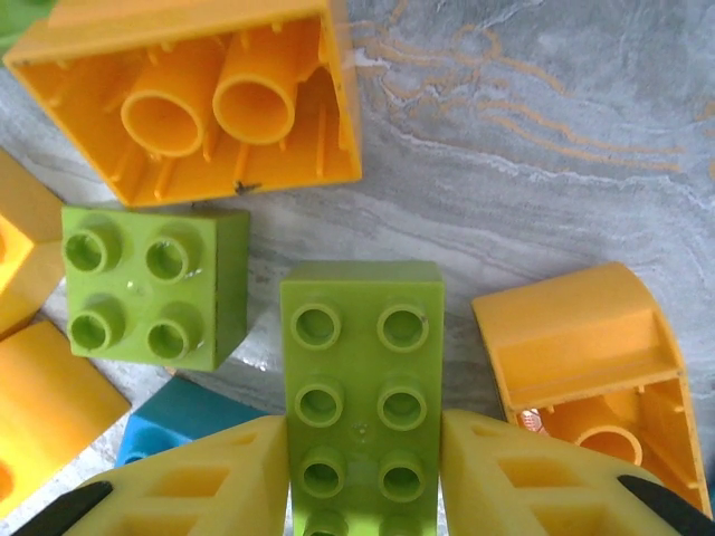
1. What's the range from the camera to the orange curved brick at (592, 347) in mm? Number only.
81
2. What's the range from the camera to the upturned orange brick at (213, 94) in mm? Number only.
74
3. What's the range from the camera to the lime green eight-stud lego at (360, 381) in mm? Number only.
85
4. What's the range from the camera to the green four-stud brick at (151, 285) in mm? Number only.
86
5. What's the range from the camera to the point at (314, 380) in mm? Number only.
85
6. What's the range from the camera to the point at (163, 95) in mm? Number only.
68
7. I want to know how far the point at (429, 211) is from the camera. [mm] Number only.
96
